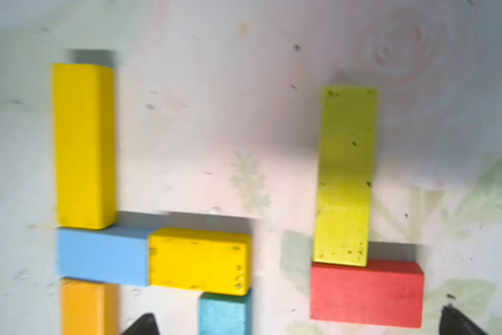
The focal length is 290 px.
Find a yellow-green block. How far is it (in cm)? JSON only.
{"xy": [346, 177], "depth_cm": 15.0}
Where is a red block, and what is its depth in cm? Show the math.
Location: (366, 292)
Endpoints: (310, 288), (423, 295)
Apparent size = √((423 − 310)² + (295 − 288)²) = 113 px
Physical size ≈ 5.9 cm
Distance from the camera = focal length × physical size ÷ apparent size = 290 × 5.9 ÷ 113 = 15.1 cm
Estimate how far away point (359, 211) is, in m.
0.15
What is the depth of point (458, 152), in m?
0.15
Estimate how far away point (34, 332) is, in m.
0.20
